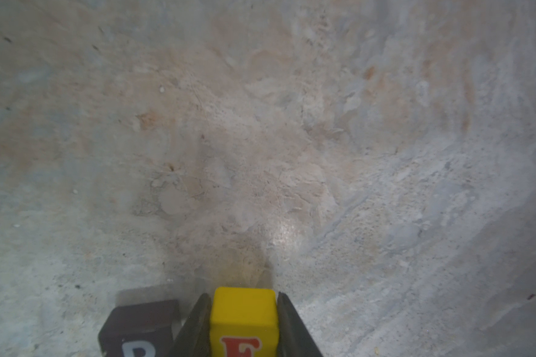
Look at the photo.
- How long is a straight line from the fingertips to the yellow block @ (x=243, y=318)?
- About 0.018 m
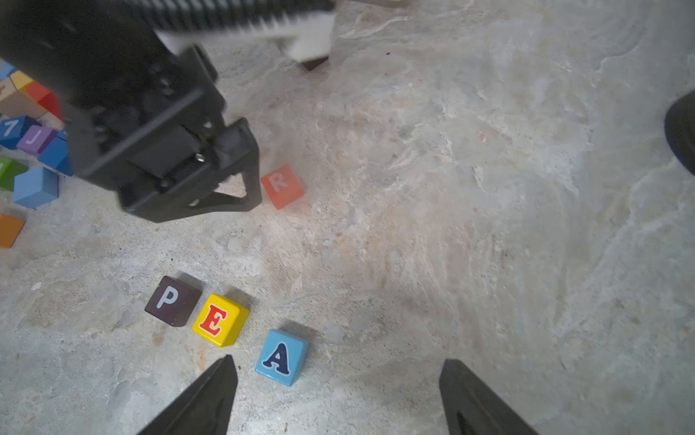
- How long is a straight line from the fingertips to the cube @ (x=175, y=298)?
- About 0.173 m
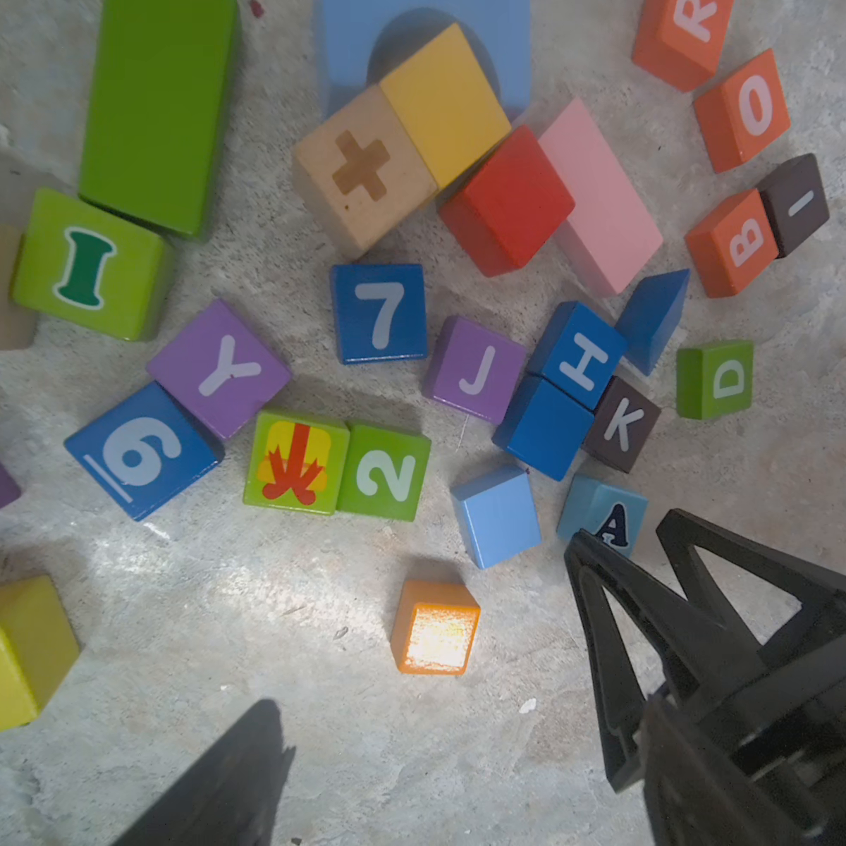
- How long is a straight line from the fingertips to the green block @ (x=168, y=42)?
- About 0.169 m
